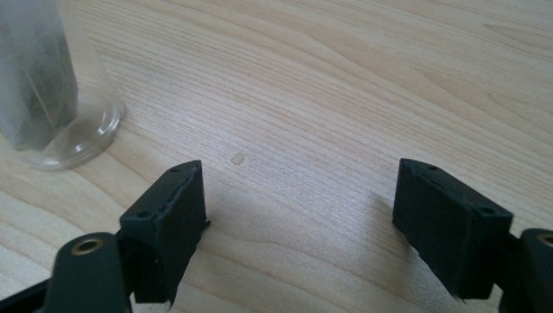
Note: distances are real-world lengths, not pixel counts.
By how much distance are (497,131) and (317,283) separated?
105 mm

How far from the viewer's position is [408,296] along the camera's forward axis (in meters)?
0.091

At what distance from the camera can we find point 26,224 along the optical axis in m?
0.101

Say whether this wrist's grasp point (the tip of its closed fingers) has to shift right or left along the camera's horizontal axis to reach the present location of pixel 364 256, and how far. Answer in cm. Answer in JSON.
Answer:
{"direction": "right", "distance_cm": 2.2}

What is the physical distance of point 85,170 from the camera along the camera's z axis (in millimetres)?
113

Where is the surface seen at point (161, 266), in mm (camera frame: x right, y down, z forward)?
(-25, 24, 62)

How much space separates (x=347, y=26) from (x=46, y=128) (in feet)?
0.496

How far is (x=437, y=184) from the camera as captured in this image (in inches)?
2.83

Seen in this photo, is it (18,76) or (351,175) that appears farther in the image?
(351,175)

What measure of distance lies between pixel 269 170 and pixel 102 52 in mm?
113

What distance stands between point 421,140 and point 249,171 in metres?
0.075

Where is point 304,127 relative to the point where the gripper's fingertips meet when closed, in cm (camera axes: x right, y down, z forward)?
(0.4, -2.2, 1.2)

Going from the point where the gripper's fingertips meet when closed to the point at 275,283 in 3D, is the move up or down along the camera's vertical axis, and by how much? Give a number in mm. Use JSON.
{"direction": "down", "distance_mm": 33}

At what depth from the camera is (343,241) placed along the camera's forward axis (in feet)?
0.327

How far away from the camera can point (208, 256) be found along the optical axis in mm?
97

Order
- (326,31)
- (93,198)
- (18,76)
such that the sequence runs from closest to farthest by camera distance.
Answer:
1. (18,76)
2. (93,198)
3. (326,31)

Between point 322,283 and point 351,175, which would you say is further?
point 351,175

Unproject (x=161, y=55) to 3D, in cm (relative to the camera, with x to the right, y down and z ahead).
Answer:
(-6.0, -5.3, 14.7)

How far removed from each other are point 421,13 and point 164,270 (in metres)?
0.188

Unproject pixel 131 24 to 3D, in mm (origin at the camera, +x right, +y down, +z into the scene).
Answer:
(-82, -76, 160)

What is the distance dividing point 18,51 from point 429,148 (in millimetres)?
147

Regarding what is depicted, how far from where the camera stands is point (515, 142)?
0.122m

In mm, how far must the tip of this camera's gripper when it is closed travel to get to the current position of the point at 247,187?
20

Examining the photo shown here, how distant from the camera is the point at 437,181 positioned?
73 mm

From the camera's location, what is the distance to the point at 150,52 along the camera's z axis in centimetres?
14.8

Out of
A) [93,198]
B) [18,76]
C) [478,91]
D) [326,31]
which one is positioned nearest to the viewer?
[18,76]

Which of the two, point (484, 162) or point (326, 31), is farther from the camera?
point (326, 31)
